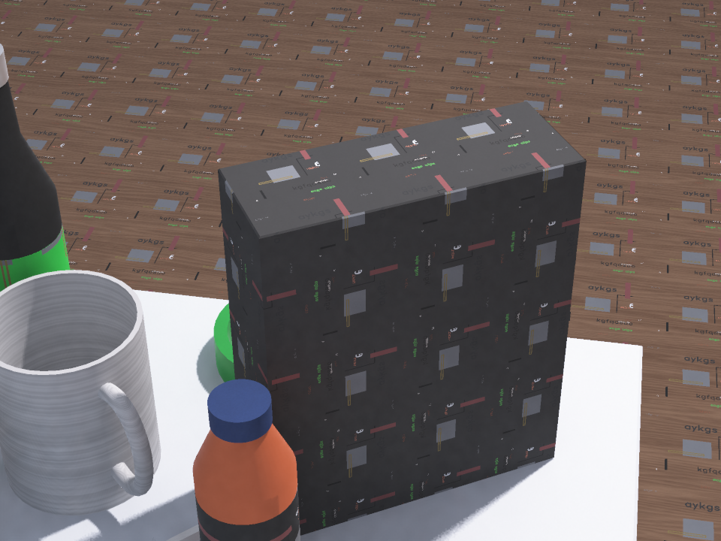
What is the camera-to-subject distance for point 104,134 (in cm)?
271.1

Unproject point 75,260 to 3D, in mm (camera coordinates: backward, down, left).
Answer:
(-2381, -18, 494)

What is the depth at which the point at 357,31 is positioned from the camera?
3.05 meters

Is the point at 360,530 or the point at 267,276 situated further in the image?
the point at 360,530

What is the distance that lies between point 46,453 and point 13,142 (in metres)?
0.17

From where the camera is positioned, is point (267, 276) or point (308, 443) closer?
point (267, 276)

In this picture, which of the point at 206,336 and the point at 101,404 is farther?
the point at 206,336

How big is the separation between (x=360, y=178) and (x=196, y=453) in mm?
231

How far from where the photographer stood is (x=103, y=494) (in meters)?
0.77

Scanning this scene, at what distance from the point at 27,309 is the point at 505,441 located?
28.3 centimetres

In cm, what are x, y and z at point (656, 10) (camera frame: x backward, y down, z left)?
(-312.7, -59.2, -67.4)

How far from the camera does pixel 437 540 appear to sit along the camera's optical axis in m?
0.76

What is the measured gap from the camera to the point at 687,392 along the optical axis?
2100 millimetres

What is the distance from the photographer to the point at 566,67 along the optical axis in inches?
114.84

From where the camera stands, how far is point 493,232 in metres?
0.69

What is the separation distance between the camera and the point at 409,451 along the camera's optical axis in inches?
29.83

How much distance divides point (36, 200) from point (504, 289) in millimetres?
267

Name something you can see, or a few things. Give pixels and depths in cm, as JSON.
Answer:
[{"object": "mug", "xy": [80, 405], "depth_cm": 72.9}, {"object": "bottle", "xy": [245, 469], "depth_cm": 64.5}]
